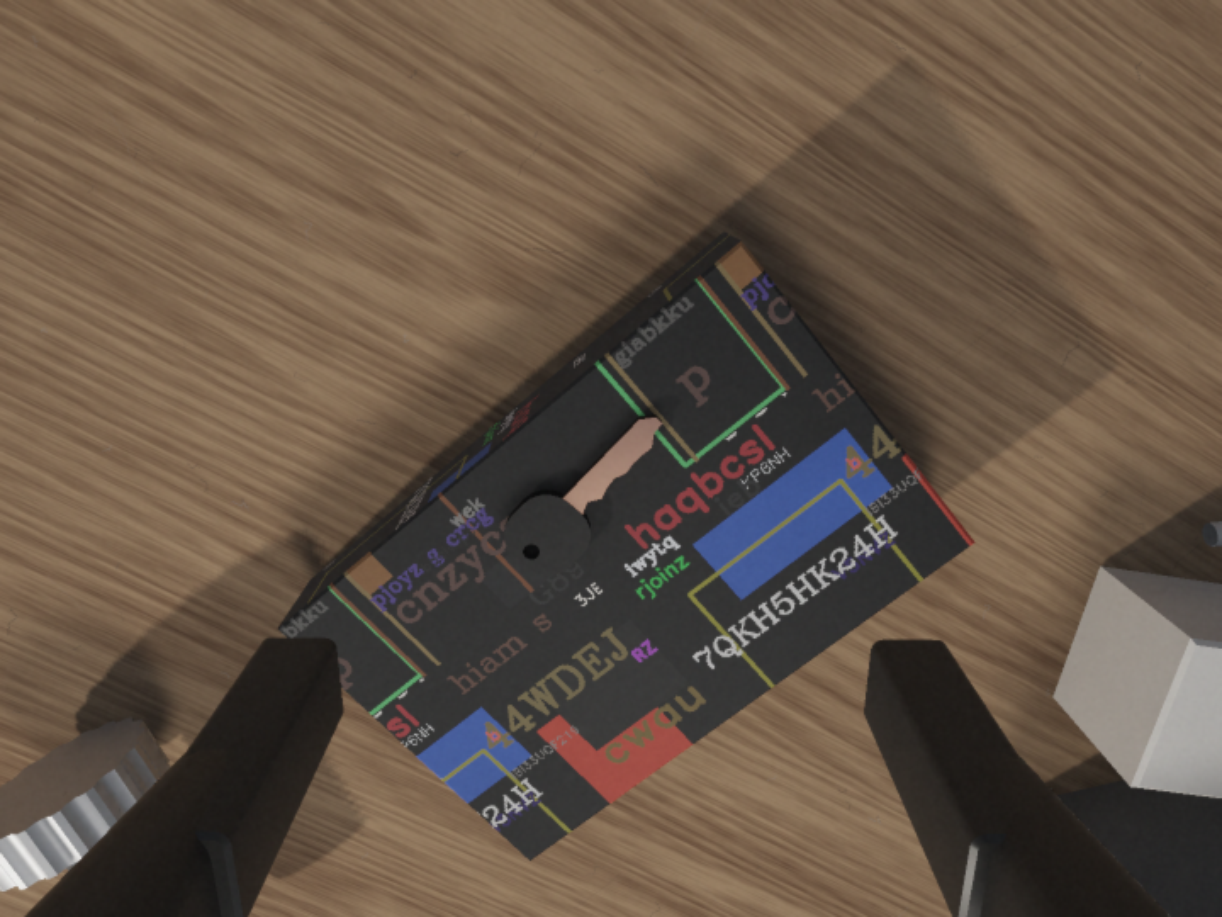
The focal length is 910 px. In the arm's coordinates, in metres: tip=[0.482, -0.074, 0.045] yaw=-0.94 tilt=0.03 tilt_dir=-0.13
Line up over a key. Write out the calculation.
Key: pixel (566, 513)
Where the gripper would land: (597, 434)
Gap right in the image ≈ -0.007 m
Gap up in the image ≈ -0.018 m
Image right, in the arm's axes = (cos(yaw), sin(yaw)) = (cos(-0.94), sin(-0.94)) = (0.590, -0.808)
Image up, in the arm's axes = (-sin(yaw), cos(yaw)) = (0.808, 0.590)
Move = gap right · image right + gap up · image up = -0.007 · (0.590, -0.808) + (-0.018) · (0.808, 0.590) = (-0.019, -0.005) m
Target = tip + move = (0.482, -0.074) + (-0.019, -0.005) = (0.463, -0.079) m
Distance to move = √((-0.019)² + (-0.005)²) = 0.01965 m
Lined up already (within 0.02 m)? 0.01965 < 0.02, so yes
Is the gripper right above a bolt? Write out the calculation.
Bolt: pixel (73, 798)
Where the gripper would land: (597, 434)
Gap right in the image ≈ -0.130 m
Gap up in the image ≈ -0.091 m
Image right, in the arm's axes = (cos(yaw), sin(yaw)) = (cos(-0.94), sin(-0.94)) = (0.590, -0.808)
Image up, in the arm's axes = (-sin(yaw), cos(yaw)) = (0.808, 0.590)
Move = gap right · image right + gap up · image up = -0.130 · (0.590, -0.808) + (-0.091) · (0.808, 0.590) = (-0.150, 0.051) m
Target = tip + move = (0.482, -0.074) + (-0.150, 0.051) = (0.332, -0.023) m
Distance to move = √((-0.150)² + 0.051²) = 0.158 m
Lined up (within 0.02 m)? 0.158 ≥ 0.02, so no
